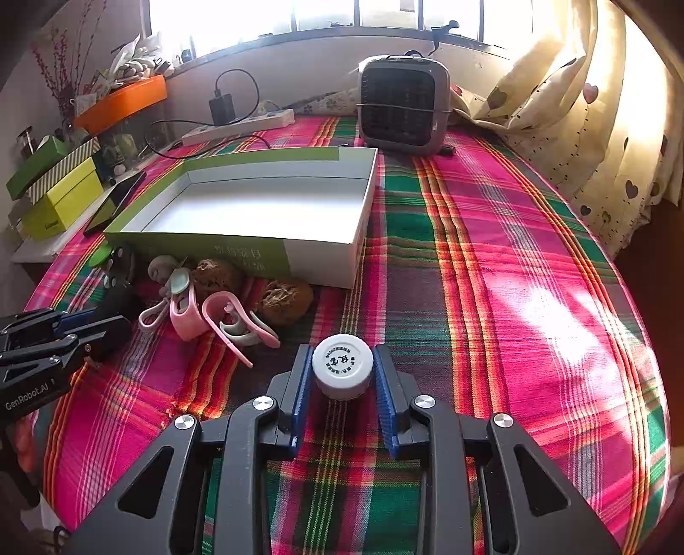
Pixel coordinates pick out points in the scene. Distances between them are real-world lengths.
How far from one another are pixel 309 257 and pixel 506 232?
6.73 inches

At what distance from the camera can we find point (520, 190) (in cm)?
24.6

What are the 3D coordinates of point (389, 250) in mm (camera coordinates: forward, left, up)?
(179, -34, 25)

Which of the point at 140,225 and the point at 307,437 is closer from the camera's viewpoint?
the point at 307,437

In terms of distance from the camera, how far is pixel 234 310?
0.439ft

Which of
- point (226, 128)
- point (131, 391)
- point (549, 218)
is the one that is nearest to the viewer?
point (131, 391)

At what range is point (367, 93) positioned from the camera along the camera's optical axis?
26.2cm

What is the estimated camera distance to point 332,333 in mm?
140

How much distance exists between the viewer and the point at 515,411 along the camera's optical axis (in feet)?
0.327

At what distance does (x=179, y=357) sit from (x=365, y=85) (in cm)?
34.1

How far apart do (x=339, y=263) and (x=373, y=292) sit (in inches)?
1.16

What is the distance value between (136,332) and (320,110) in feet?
1.749

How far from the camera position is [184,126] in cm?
53.4

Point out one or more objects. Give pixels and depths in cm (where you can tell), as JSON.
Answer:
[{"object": "small white bottle", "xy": [342, 366], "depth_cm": 10.8}, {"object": "curtain", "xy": [599, 106]}]

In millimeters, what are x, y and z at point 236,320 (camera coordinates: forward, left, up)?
(133, 56, -18)

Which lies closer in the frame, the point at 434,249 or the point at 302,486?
the point at 302,486

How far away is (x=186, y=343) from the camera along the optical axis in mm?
137

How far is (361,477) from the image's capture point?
0.295 ft
